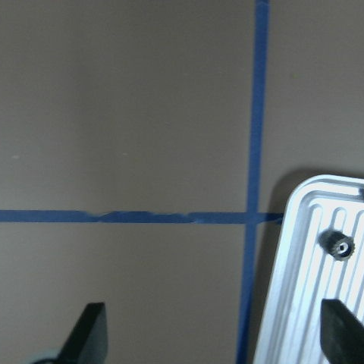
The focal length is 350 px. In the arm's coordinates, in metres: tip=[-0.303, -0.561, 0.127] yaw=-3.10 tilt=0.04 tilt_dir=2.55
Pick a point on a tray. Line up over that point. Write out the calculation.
Tray: pixel (297, 304)
Spot straight below the gripper: (194, 231)
Offset right in the picture ≈ 0.087 m
Offset up in the picture ≈ -0.068 m
Picture right, in the arm's axes = (cos(yaw), sin(yaw)) = (cos(-3.10), sin(-3.10)) = (-0.999, -0.042)
Picture up, in the arm's axes = (-sin(yaw), cos(yaw)) = (0.042, -0.999)
Move = offset right × picture right + offset up × picture up = 0.087 × (-0.999, -0.042) + (-0.068) × (0.042, -0.999) = (-0.090, 0.064) m
Goal = tip + move = (-0.303, -0.561) + (-0.090, 0.064) = (-0.393, -0.497) m
Distance to move = √((-0.090)² + 0.064²) = 0.110 m
Lined up before the move (within 0.02 m)? 0.110 ≥ 0.02, so no
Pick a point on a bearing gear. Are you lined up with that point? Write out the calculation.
Bearing gear: pixel (337, 244)
Spot straight below the gripper: (194, 231)
Offset right in the picture ≈ 0.114 m
Offset up in the picture ≈ -0.011 m
Picture right, in the arm's axes = (cos(yaw), sin(yaw)) = (cos(-3.10), sin(-3.10)) = (-0.999, -0.042)
Picture up, in the arm's axes = (-sin(yaw), cos(yaw)) = (0.042, -0.999)
Move = offset right × picture right + offset up × picture up = 0.114 × (-0.999, -0.042) + (-0.011) × (0.042, -0.999) = (-0.114, 0.006) m
Goal = tip + move = (-0.303, -0.561) + (-0.114, 0.006) = (-0.417, -0.555) m
Distance to move = √((-0.114)² + 0.006²) = 0.114 m
Lined up (within 0.02 m)? 0.114 ≥ 0.02, so no
